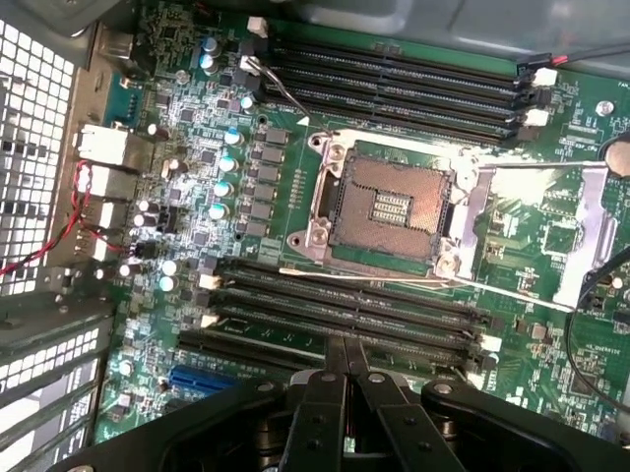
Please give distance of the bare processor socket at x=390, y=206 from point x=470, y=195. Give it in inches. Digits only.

1.6

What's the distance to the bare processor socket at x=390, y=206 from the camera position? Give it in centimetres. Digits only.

21.2

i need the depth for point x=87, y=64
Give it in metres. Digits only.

0.191

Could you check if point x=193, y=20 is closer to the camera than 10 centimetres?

no

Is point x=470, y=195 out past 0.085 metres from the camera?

yes

